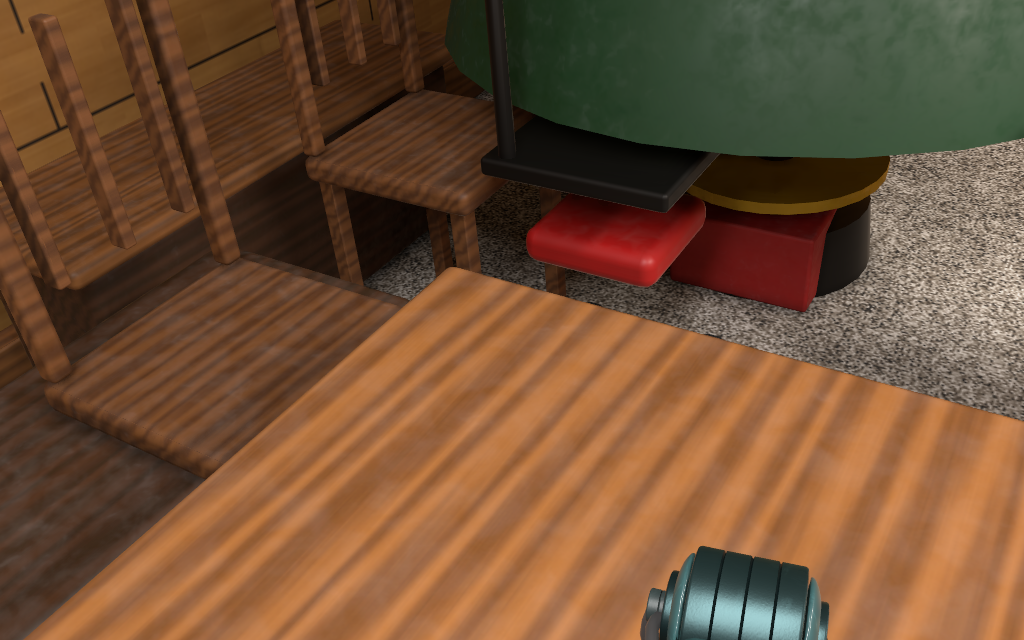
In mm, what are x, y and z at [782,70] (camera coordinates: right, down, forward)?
(466, -430, 1656)

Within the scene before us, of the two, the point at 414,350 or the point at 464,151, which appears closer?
the point at 414,350

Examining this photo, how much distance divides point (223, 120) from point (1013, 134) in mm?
1773

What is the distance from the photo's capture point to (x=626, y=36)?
175.4 cm

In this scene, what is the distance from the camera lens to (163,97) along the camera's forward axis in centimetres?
278.5

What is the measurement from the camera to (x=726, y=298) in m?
2.571

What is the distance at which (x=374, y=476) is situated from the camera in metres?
1.027

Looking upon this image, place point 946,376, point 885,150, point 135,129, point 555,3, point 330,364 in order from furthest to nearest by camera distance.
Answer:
point 135,129 > point 946,376 > point 555,3 > point 885,150 > point 330,364

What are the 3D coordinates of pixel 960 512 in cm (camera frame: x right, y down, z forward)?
(43.1, 18.5, 92.4)

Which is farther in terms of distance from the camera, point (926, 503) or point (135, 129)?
point (135, 129)

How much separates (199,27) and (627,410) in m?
2.258

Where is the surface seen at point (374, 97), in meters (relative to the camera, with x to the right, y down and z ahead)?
(-0.359, -0.580, 2.506)

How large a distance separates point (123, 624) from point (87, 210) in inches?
55.20

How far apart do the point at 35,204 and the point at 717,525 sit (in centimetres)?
107.9

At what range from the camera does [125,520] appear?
133.7cm

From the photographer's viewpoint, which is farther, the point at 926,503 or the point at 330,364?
the point at 330,364

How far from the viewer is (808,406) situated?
3.488 ft

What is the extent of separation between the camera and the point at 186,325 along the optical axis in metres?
1.629

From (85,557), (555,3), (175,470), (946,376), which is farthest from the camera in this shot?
(946,376)

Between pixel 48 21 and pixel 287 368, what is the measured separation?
60.1 centimetres

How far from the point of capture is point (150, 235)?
199.8 centimetres

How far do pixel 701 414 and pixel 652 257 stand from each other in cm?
85.6

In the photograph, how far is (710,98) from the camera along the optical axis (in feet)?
5.610
